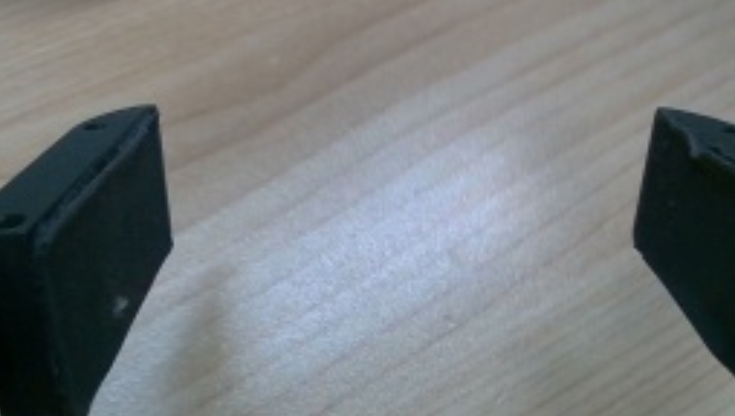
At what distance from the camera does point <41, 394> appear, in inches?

2.9 in

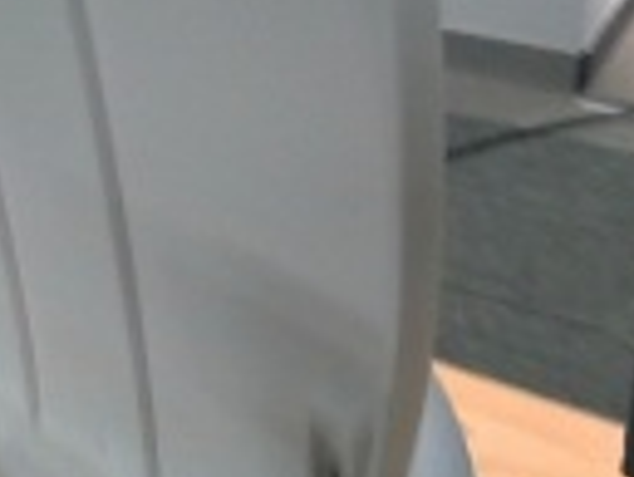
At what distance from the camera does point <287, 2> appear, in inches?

4.1 in

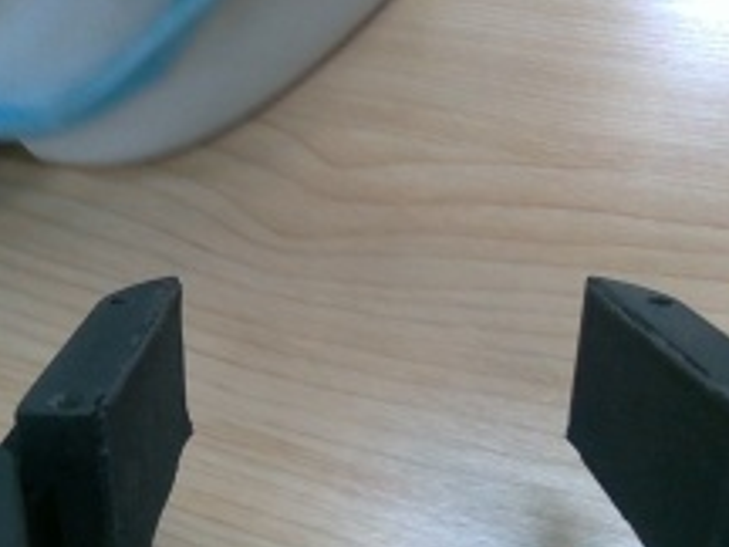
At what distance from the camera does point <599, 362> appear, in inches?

3.8 in

